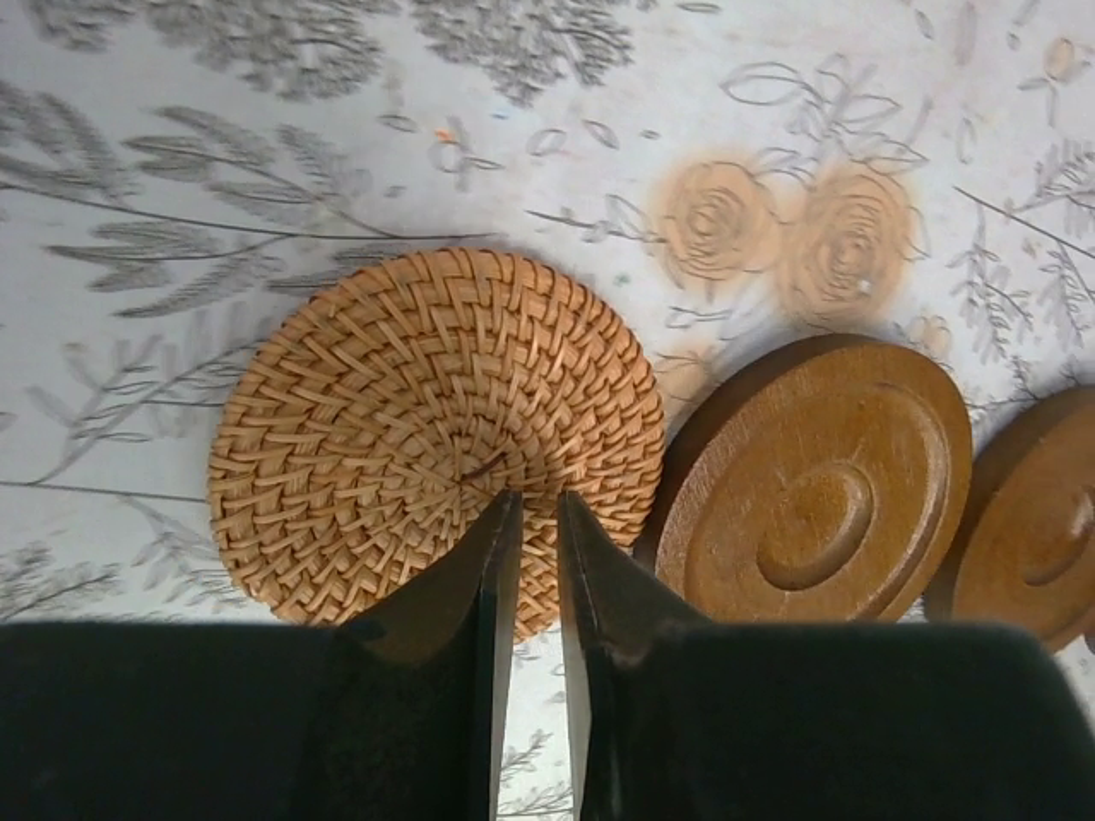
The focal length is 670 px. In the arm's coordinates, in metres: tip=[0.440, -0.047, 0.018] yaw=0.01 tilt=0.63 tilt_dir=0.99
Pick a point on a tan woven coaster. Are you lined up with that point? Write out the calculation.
Tan woven coaster: pixel (450, 377)
Where the gripper would land if lowered straight down: (535, 502)
Offset right in the image ≈ -0.017 m
Offset up in the image ≈ 0.031 m
Image right, in the arm's axes = (cos(yaw), sin(yaw)) = (cos(0.01), sin(0.01)) = (1.000, 0.010)
Image up, in the arm's axes = (-sin(yaw), cos(yaw)) = (-0.010, 1.000)
Move = offset right × image right + offset up × image up = -0.017 × (1.000, 0.010) + 0.031 × (-0.010, 1.000) = (-0.017, 0.031) m
Target = tip + move = (0.440, -0.047) + (-0.017, 0.031) = (0.423, -0.016) m
Distance to move = √((-0.017)² + 0.031²) = 0.035 m
Lined up (within 0.02 m)? 0.035 ≥ 0.02, so no
